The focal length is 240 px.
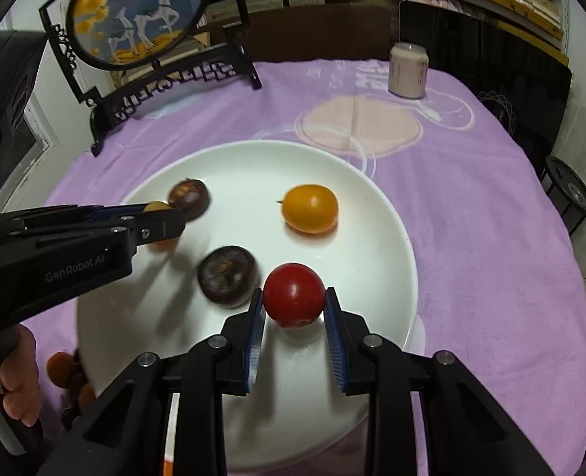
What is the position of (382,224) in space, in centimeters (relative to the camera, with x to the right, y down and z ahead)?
(5.9, -0.9, 15.3)

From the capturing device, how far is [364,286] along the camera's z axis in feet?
0.48

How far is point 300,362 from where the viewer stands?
0.13 metres

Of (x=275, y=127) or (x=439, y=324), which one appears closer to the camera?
(x=439, y=324)

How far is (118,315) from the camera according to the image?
0.15m

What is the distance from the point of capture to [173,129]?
1.113 feet

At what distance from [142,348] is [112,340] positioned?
0.03 metres

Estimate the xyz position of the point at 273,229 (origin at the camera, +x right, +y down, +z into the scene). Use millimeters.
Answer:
(-15, -7, 189)

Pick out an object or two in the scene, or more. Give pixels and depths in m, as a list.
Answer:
- red tomato [294, 295]: 0.104 m
- black stand [152, 54]: 0.314 m
- pale can [407, 70]: 0.276 m

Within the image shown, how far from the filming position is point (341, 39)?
2.469 ft

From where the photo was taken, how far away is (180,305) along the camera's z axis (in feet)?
0.53

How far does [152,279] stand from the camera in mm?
175

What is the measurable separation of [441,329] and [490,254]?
0.262 ft

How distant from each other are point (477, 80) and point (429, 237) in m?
2.35

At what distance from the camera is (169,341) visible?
5.72 inches

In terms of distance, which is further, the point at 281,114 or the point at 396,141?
the point at 281,114

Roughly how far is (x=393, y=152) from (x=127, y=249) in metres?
0.24

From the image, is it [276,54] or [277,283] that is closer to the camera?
[277,283]
